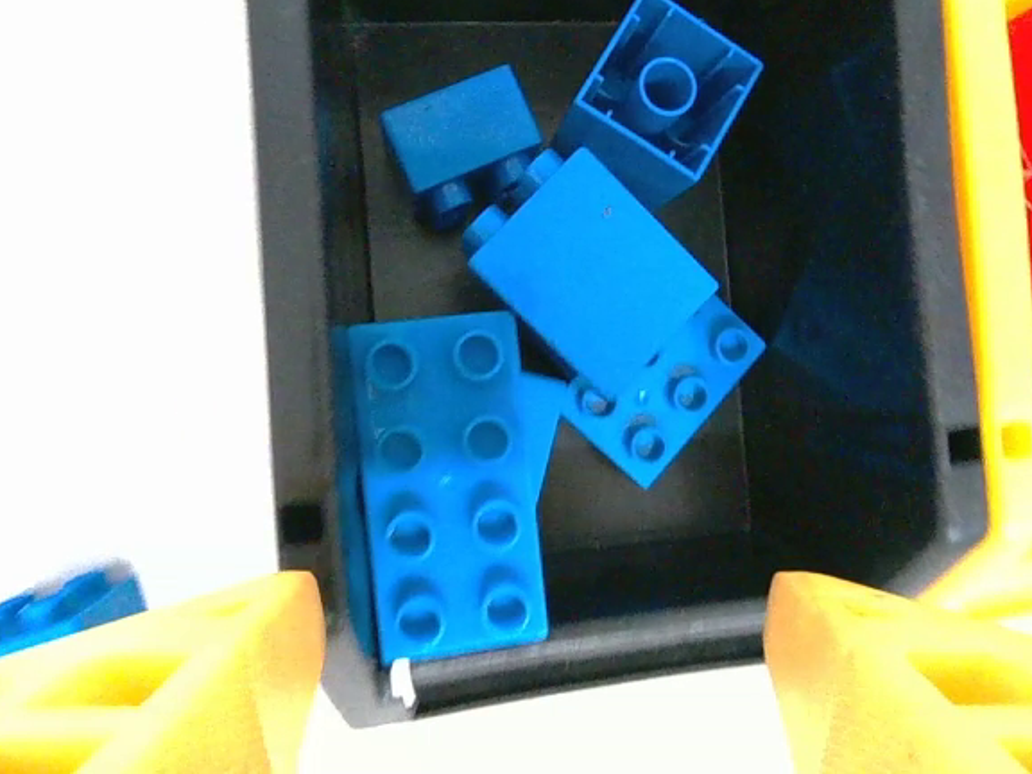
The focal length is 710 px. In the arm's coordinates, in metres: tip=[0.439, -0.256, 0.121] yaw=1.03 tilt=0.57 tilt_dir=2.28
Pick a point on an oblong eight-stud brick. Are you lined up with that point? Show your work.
Oblong eight-stud brick: pixel (443, 488)
Where the gripper would land: (501, 548)
Error right in the image ~ -0.011 m
Error up in the image ~ 0.012 m
Image right, in the arm's axes = (cos(yaw), sin(yaw)) = (cos(1.03), sin(1.03)) = (0.515, 0.857)
Image up, in the arm's axes = (-sin(yaw), cos(yaw)) = (-0.857, 0.515)
Move = error right * image right + error up * image up = -0.011 * (0.515, 0.857) + 0.012 * (-0.857, 0.515) = (-0.016, -0.003) m
Goal = tip + move = (0.439, -0.256) + (-0.016, -0.003) = (0.423, -0.259) m
Length of the move = sqrt((-0.016)**2 + (-0.003)**2) = 0.016 m
Lined up (within 0.02 m)? 0.016 < 0.02, so yes
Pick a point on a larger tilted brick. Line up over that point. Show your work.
Larger tilted brick: pixel (595, 264)
Where the gripper would land: (501, 548)
Error right in the image ~ 0.019 m
Error up in the image ~ 0.054 m
Image right, in the arm's axes = (cos(yaw), sin(yaw)) = (cos(1.03), sin(1.03)) = (0.515, 0.857)
Image up, in the arm's axes = (-sin(yaw), cos(yaw)) = (-0.857, 0.515)
Move = error right * image right + error up * image up = 0.019 * (0.515, 0.857) + 0.054 * (-0.857, 0.515) = (-0.036, 0.044) m
Goal = tip + move = (0.439, -0.256) + (-0.036, 0.044) = (0.403, -0.212) m
Length of the move = sqrt((-0.036)**2 + 0.044**2) = 0.057 m
Already lined up (within 0.02 m)? 0.057 >= 0.02, so no
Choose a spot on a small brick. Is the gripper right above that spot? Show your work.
Small brick: pixel (457, 129)
Where the gripper would land: (501, 548)
Error right in the image ~ -0.007 m
Error up in the image ~ 0.088 m
Image right, in the arm's axes = (cos(yaw), sin(yaw)) = (cos(1.03), sin(1.03)) = (0.515, 0.857)
Image up, in the arm's axes = (-sin(yaw), cos(yaw)) = (-0.857, 0.515)
Move = error right * image right + error up * image up = -0.007 * (0.515, 0.857) + 0.088 * (-0.857, 0.515) = (-0.079, 0.039) m
Goal = tip + move = (0.439, -0.256) + (-0.079, 0.039) = (0.360, -0.217) m
Length of the move = sqrt((-0.079)**2 + 0.039**2) = 0.088 m
Lined up (within 0.02 m)? 0.088 >= 0.02, so no
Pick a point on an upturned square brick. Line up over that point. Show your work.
Upturned square brick: pixel (667, 94)
Where the gripper would land: (501, 548)
Error right in the image ~ 0.041 m
Error up in the image ~ 0.098 m
Image right, in the arm's axes = (cos(yaw), sin(yaw)) = (cos(1.03), sin(1.03)) = (0.515, 0.857)
Image up, in the arm's axes = (-sin(yaw), cos(yaw)) = (-0.857, 0.515)
Move = error right * image right + error up * image up = 0.041 * (0.515, 0.857) + 0.098 * (-0.857, 0.515) = (-0.063, 0.086) m
Goal = tip + move = (0.439, -0.256) + (-0.063, 0.086) = (0.376, -0.170) m
Length of the move = sqrt((-0.063)**2 + 0.086**2) = 0.107 m
Already lined up (within 0.02 m)? 0.107 >= 0.02, so no
